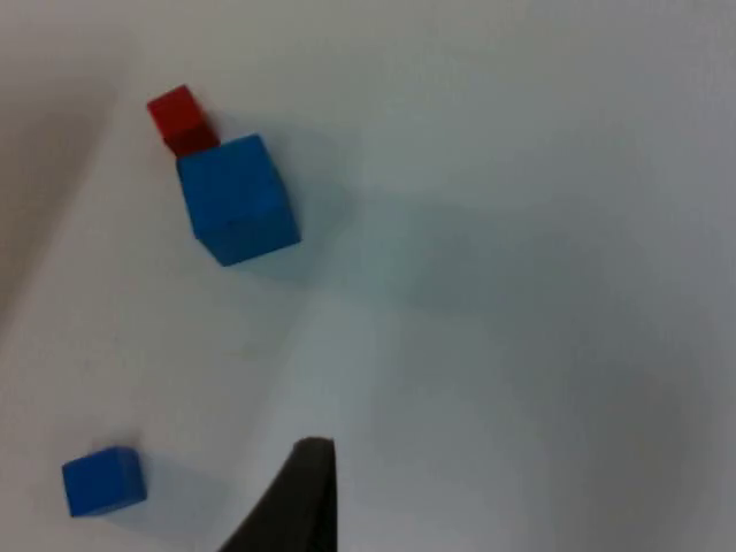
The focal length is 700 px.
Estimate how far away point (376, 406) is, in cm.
37.0
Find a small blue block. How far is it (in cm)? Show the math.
Pixel: (242, 215)
Opposite edges: (219, 147), (254, 257)
Size in the image = sqrt((254 - 219)**2 + (257 - 147)**2) = 115 px
Actual size ~ 6.4 cm
Depth = focal length * actual size / size in the image = 700 * 6.4 / 115 = 39.0 cm
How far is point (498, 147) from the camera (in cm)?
41.2
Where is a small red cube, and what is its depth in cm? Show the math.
Pixel: (182, 123)
Opposite edges: (162, 135), (203, 113)
Size in the image = sqrt((203 - 162)**2 + (135 - 113)**2) = 47 px
Actual size ~ 2.7 cm
Depth = focal length * actual size / size in the image = 700 * 2.7 / 47 = 40.2 cm
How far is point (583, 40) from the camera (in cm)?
43.1
